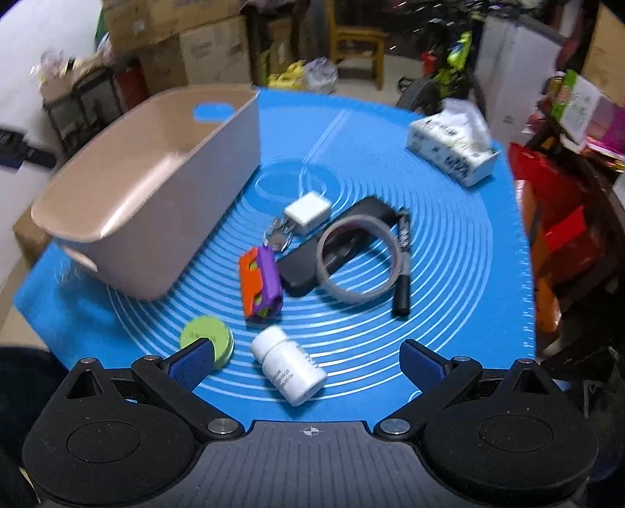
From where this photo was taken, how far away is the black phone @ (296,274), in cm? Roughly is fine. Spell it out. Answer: thirty centimetres
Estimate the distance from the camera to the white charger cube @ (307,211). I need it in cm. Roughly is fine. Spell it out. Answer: thirty-three centimetres
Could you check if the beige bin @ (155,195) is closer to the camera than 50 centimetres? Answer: yes
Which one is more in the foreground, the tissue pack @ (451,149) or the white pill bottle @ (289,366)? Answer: the white pill bottle
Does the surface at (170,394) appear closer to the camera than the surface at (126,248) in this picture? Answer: yes
